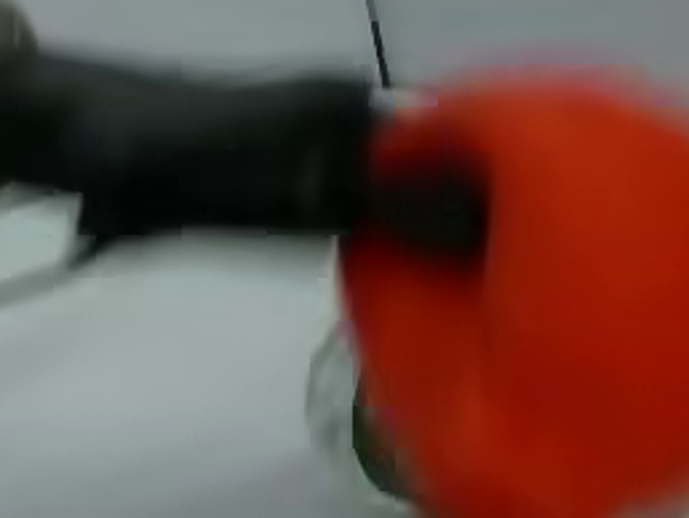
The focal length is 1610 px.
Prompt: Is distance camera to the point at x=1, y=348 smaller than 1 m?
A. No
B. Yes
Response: B

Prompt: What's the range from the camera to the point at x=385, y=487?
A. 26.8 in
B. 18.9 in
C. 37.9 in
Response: B

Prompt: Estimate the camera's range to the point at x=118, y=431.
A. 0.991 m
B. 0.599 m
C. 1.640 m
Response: B

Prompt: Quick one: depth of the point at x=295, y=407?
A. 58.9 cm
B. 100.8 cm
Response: A

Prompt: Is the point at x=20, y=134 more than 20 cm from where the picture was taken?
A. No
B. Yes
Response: B

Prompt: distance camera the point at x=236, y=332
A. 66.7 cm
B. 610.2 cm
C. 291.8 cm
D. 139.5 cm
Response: A

